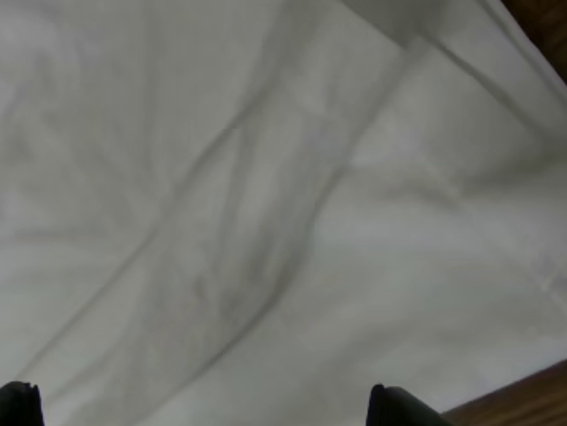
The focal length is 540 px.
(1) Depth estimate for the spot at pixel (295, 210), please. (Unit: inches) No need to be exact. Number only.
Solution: 7
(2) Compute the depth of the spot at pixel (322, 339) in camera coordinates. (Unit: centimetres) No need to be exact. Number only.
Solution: 17
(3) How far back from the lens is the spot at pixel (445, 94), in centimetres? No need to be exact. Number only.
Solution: 15
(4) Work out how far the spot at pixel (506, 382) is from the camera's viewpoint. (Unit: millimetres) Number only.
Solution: 154
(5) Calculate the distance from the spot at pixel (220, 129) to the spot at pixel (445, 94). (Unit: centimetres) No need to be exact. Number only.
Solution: 7
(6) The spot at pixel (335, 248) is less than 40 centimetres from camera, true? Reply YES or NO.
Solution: YES.
